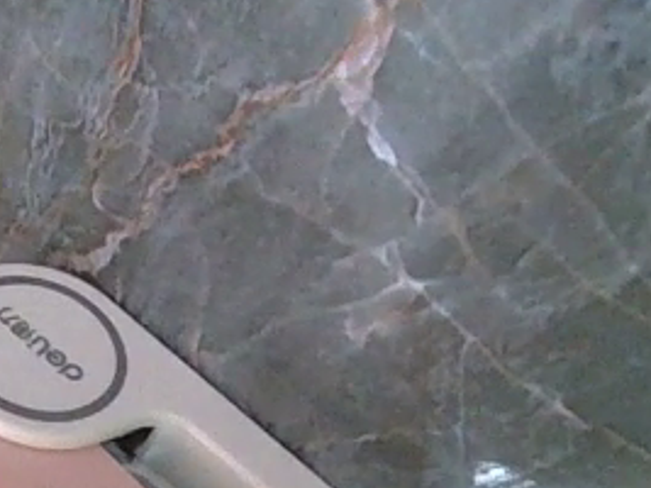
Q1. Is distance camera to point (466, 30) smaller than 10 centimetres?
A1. yes

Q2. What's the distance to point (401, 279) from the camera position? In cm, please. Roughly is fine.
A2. about 10 centimetres

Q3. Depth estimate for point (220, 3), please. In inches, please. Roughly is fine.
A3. about 4 inches

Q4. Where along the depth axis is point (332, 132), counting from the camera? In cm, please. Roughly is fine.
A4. about 9 centimetres

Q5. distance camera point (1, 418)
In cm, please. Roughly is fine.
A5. about 10 centimetres

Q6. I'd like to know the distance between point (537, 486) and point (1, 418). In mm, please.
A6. about 56 millimetres

